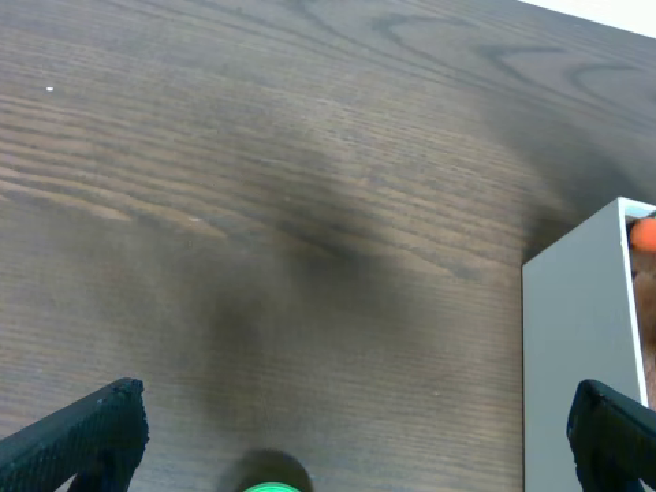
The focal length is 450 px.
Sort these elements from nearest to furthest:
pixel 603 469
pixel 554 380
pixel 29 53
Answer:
pixel 603 469 < pixel 554 380 < pixel 29 53

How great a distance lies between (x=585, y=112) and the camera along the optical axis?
0.421m

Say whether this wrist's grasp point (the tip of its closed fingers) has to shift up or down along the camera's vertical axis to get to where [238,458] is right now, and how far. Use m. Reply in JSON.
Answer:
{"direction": "down", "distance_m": 0.083}

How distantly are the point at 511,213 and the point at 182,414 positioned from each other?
27.9 centimetres

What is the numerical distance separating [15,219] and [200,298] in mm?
124

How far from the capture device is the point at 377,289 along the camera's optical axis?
0.304 m

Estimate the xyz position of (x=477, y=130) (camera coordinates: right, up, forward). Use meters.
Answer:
(0.132, 0.102, 0.384)

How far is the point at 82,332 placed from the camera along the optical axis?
0.262 meters

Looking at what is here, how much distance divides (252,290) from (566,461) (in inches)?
8.16

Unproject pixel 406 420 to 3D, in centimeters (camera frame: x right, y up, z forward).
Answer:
(4.9, -10.7, 26.9)

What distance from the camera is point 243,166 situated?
1.078ft

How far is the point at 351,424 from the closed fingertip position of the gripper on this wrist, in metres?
0.184

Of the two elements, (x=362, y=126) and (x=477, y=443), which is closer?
(x=477, y=443)

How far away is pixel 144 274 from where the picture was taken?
0.282 meters

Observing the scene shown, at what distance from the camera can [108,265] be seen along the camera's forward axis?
281 mm

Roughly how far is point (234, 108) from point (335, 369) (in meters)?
0.212

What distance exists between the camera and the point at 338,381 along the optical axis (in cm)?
27.3

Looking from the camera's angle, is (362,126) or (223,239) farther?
(362,126)

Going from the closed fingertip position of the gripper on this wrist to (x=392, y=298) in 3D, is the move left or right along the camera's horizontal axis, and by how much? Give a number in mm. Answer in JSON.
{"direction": "right", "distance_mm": 40}

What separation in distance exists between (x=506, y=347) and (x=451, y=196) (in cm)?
12.3

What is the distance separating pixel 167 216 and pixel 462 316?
0.212 meters

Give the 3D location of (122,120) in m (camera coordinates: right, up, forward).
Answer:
(-0.148, 0.090, 0.328)

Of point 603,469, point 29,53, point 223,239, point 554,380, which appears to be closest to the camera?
point 603,469

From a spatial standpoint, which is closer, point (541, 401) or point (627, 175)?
point (541, 401)

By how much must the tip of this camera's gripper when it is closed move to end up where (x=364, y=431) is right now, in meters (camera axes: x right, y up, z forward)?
(0.017, -0.076, 0.168)

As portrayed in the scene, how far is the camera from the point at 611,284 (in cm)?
22.3

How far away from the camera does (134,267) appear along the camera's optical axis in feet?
0.929
